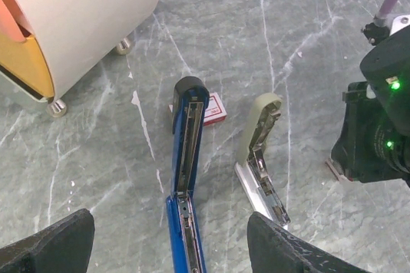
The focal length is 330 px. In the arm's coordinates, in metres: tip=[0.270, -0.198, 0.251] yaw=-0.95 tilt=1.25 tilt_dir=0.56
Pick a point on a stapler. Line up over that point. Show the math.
Stapler: at (189, 222)
Going straight down, the gripper lands at: (141, 266)
Offset right in the image ≈ 0.050 m
Offset up in the image ≈ 0.046 m
Image right, in the arm's axes = (cos(yaw), sin(yaw)) = (cos(-0.95), sin(-0.95)) = (0.582, -0.813)
Image up, in the arm's axes = (-sin(yaw), cos(yaw)) = (0.813, 0.582)
Move = offset right × image right + offset up × image up = 0.050 × (0.582, -0.813) + 0.046 × (0.813, 0.582) = (0.066, -0.014) m
Goal = tip + move = (0.270, -0.198) + (0.066, -0.014) = (0.336, -0.212) m
Distance to move = √(0.066² + (-0.014)²) = 0.067 m
Lined up to begin with (within 0.02 m)? 0.067 ≥ 0.02, so no
